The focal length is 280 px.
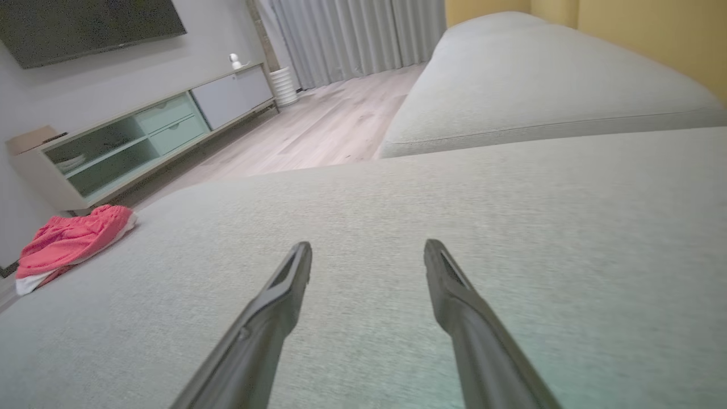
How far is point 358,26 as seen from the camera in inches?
125.33

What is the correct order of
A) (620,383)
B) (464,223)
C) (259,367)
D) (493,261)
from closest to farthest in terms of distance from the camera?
(259,367)
(620,383)
(493,261)
(464,223)

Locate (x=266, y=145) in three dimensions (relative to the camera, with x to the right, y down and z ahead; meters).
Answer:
(-0.715, -0.595, 2.031)

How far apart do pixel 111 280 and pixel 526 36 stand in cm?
120.2

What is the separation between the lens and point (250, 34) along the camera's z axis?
9.517 ft

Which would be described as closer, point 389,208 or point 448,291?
point 448,291

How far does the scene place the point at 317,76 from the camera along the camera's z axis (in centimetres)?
368.2

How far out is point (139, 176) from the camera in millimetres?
1789

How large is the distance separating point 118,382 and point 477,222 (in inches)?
11.31

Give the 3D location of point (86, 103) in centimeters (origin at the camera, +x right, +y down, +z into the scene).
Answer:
(-174.2, -78.1, 166.7)

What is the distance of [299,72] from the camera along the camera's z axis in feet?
12.24

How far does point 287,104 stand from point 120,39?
1.63 metres

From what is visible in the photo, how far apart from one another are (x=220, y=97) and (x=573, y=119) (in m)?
2.52

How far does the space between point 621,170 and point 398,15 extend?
3.58 m

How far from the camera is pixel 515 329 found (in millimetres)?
144

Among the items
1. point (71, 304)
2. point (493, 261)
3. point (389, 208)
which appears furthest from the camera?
point (71, 304)

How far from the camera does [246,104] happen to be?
99.40 inches

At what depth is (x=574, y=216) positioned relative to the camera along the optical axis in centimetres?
19.3

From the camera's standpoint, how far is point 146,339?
0.710 ft

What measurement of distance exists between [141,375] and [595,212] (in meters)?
0.34

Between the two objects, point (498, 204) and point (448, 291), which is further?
point (498, 204)

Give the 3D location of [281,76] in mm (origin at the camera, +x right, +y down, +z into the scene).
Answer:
(-904, -1643, 3029)

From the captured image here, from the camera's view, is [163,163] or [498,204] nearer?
[498,204]
